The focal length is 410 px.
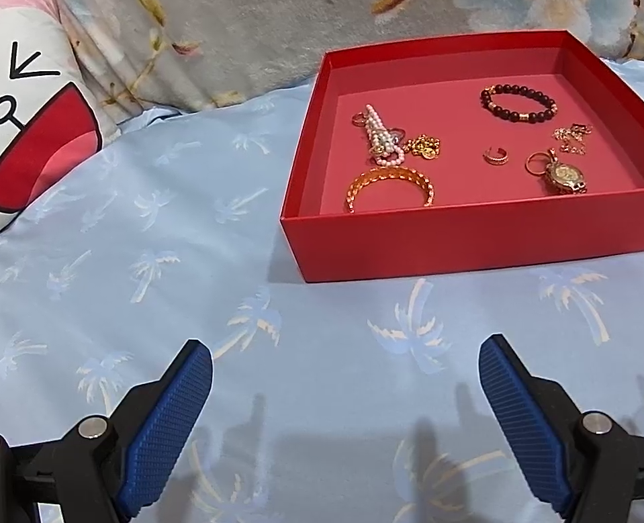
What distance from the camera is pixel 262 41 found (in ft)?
1.432

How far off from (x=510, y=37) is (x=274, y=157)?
0.817 ft

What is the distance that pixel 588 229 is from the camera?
0.585 ft

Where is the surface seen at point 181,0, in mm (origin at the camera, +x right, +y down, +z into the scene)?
(-171, -302, 395)

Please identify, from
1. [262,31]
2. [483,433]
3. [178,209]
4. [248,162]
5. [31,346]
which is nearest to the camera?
[483,433]

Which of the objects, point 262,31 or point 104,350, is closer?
point 104,350

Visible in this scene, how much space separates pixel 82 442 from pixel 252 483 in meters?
0.097

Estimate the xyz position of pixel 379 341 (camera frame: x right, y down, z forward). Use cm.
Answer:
(2.7, 3.8, 19.1)

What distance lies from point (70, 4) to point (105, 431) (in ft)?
2.022

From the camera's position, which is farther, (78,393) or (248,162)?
(248,162)

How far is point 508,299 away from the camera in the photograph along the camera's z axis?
0.192m

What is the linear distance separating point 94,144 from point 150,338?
338mm

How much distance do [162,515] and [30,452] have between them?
93mm

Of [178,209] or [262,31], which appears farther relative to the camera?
[262,31]

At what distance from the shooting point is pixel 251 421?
169 millimetres

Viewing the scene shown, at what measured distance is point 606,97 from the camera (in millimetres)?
253

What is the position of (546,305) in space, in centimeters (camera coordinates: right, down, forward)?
(11.1, 2.3, 18.3)

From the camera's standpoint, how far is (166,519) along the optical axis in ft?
0.444

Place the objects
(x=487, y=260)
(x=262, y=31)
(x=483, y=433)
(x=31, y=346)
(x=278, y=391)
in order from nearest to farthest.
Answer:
(x=483, y=433)
(x=278, y=391)
(x=487, y=260)
(x=31, y=346)
(x=262, y=31)

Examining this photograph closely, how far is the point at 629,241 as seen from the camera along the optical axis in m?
0.182

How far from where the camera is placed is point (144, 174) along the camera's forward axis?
36.5 cm

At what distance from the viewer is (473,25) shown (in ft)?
1.269

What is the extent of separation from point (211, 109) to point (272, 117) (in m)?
0.140
